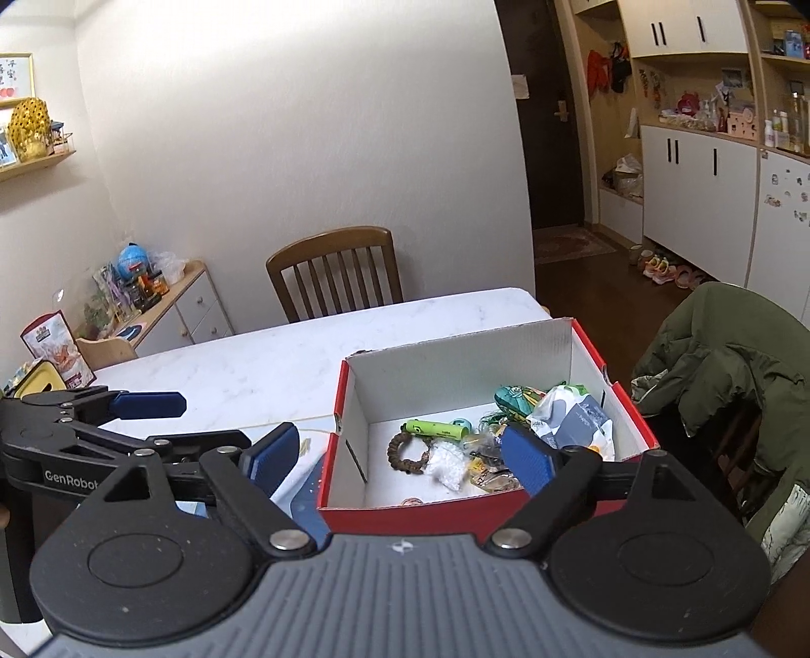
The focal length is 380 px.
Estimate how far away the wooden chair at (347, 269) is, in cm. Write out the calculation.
True size ≈ 44.2 cm
Endpoints: (271, 283), (396, 261)
Apparent size = √((396 − 271)² + (283 − 261)²) = 127 px
Depth = focal length × true size ÷ apparent size = 380 × 44.2 ÷ 127 = 132.3 cm
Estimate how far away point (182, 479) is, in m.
0.075
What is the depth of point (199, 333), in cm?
121.8
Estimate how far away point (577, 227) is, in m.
2.915
